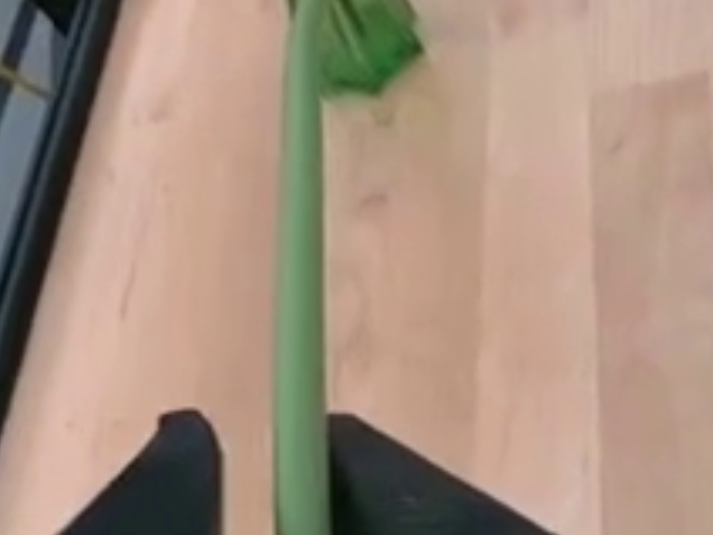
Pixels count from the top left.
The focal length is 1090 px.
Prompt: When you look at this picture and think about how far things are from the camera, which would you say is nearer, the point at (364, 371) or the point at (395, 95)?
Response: the point at (364, 371)

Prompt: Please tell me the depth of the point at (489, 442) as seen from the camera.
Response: approximately 43.7cm

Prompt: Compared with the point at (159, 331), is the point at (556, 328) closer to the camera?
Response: yes

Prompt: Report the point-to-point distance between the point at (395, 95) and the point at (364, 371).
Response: approximately 15.7cm

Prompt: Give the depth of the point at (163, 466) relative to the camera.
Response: approximately 9.0cm

